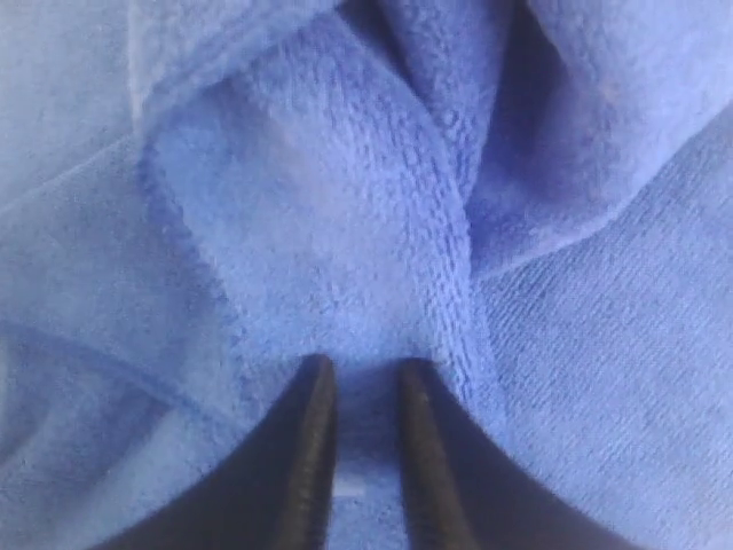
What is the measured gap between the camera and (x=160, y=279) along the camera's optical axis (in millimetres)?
160

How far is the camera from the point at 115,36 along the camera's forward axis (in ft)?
0.528

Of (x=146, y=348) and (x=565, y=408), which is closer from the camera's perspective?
(x=565, y=408)

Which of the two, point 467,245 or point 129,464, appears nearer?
point 467,245

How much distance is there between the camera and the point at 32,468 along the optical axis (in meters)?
0.175

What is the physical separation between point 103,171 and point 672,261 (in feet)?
0.490

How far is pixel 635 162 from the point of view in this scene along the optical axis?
99mm

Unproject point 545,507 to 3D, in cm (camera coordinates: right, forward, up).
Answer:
(2.1, 6.8, -3.0)

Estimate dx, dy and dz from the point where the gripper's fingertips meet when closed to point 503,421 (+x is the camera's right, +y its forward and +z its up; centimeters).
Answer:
(3.3, 1.3, -0.8)

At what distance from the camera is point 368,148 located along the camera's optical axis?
0.100 meters

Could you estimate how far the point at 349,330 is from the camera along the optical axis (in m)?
0.111

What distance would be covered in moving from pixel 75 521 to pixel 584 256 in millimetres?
169

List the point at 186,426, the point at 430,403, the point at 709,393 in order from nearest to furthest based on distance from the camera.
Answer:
the point at 430,403 < the point at 709,393 < the point at 186,426

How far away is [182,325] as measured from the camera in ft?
0.520

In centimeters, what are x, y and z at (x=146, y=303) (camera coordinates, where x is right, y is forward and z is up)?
(-6.3, 16.3, -1.5)

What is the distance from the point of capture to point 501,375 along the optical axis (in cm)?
13.3

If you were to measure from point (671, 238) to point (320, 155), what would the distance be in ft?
0.250

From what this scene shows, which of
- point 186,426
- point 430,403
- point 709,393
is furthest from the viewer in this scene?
point 186,426

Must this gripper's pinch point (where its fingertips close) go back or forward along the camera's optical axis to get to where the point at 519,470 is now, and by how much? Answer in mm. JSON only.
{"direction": "back", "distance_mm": 43}

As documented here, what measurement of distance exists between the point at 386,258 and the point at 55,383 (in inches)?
4.93

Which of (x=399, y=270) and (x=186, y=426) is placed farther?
(x=186, y=426)

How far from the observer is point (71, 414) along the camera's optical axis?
0.570 ft

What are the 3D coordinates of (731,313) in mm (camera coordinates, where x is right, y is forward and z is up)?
(75, 117, -13)

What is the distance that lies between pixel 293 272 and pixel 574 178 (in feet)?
0.183

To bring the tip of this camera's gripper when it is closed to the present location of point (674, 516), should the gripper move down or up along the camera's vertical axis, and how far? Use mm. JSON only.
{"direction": "down", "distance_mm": 26}

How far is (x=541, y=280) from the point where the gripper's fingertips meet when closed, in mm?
48

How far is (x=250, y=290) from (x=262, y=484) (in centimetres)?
4.9
